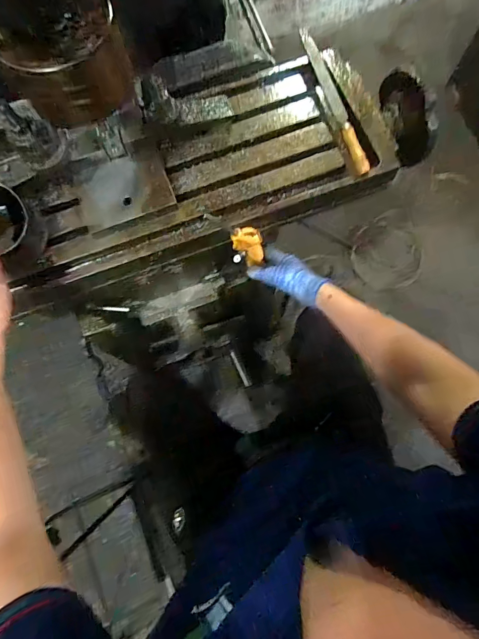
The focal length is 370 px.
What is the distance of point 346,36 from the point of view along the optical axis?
1.816m

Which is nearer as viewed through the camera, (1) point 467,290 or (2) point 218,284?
(2) point 218,284

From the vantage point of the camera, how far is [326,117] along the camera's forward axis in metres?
0.589

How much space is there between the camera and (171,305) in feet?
2.232

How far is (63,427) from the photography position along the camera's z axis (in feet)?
4.528

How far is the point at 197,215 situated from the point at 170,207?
41mm

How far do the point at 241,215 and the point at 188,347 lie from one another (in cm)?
27.2

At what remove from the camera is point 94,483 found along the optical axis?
4.518 ft

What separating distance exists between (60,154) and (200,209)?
201 millimetres

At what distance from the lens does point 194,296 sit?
2.242ft

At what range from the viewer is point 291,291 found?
0.570m

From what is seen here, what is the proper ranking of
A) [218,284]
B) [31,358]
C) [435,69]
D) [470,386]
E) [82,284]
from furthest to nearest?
[435,69], [31,358], [218,284], [82,284], [470,386]

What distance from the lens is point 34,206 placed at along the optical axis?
1.751ft

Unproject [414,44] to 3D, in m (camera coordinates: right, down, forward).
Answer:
(0.806, -1.271, 1.703)

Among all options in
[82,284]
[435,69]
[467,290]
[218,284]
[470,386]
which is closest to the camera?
[470,386]

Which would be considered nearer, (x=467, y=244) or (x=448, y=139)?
(x=467, y=244)

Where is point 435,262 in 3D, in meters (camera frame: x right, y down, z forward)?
(0.823, -0.237, 1.547)

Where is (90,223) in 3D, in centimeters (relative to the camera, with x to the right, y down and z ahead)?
(-21.3, -13.7, 52.7)

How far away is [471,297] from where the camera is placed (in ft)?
5.012

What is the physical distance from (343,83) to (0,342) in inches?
24.26

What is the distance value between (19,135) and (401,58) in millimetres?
1941

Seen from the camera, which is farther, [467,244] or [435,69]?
[435,69]

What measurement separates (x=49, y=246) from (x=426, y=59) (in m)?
1.952
